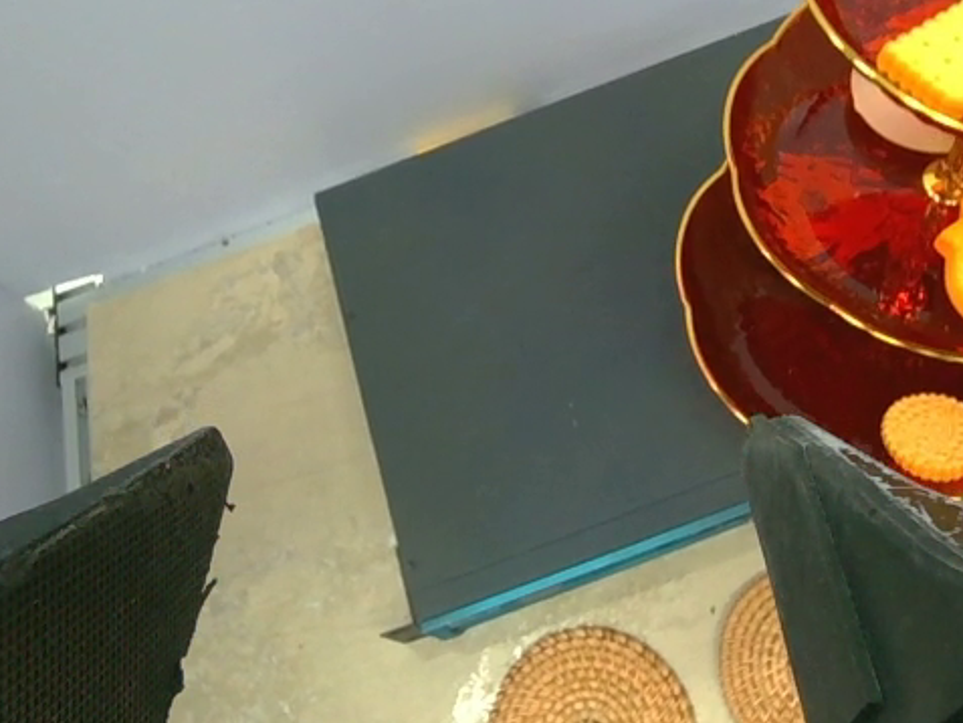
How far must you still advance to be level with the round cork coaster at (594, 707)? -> Approximately 6.0 centimeters.
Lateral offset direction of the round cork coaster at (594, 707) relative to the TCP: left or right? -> Right, that's it.
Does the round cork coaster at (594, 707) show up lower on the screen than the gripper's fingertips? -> Yes.
